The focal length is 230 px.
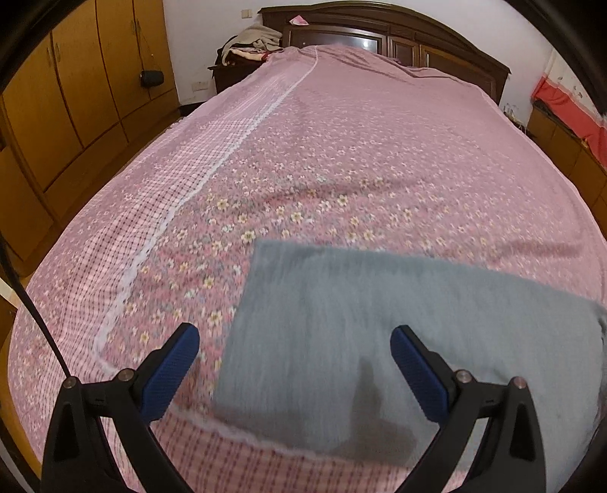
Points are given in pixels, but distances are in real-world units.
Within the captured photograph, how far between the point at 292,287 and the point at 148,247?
13.1 cm

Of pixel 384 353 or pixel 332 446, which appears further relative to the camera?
pixel 384 353

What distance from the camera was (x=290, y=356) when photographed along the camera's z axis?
0.430 feet

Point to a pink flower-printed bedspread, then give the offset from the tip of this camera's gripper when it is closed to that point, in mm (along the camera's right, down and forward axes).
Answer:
(360, 159), offset (81, -154, 123)

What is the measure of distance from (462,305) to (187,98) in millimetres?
2542

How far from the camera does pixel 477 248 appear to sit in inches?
6.84

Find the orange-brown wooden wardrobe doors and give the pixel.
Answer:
[68,99]

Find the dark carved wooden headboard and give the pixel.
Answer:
[398,38]

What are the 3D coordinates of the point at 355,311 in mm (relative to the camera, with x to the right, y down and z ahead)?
(41, 34, 147)

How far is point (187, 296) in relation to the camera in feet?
0.51

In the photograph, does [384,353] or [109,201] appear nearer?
[384,353]

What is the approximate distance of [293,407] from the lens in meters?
0.11

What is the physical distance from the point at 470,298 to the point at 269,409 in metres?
0.17

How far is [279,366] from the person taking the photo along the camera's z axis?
0.419 feet

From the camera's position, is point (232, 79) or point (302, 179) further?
point (232, 79)

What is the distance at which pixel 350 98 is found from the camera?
0.48 m

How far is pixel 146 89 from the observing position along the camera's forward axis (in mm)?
1233

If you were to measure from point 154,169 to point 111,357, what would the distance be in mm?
241

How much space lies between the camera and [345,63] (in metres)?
0.93

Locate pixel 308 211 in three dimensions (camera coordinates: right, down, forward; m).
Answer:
(0.013, -0.041, 0.198)
